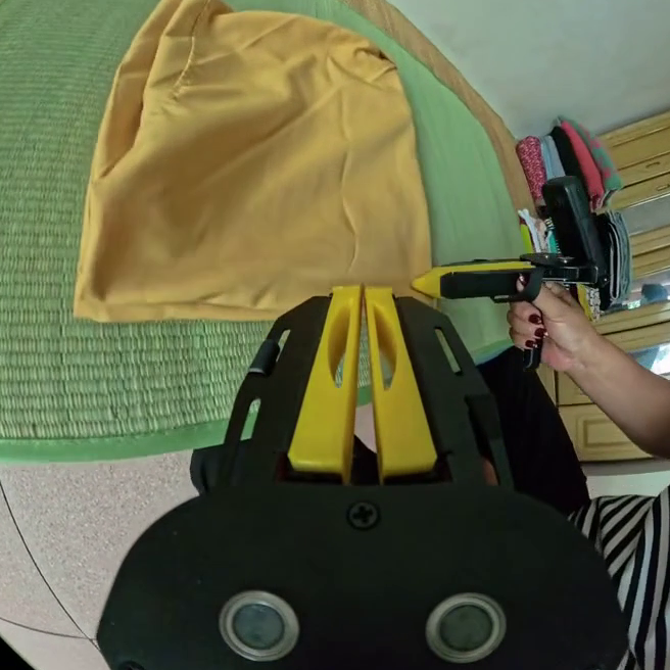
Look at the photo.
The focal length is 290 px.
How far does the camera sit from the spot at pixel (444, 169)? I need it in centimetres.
around 38.2 cm

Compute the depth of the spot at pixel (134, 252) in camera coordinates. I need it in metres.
around 0.132 m

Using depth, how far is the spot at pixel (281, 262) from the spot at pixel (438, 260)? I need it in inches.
around 8.3 in

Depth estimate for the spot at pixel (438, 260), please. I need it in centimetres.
around 32.0 cm

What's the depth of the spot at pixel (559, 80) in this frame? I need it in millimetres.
around 583 mm

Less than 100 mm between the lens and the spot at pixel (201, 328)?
no

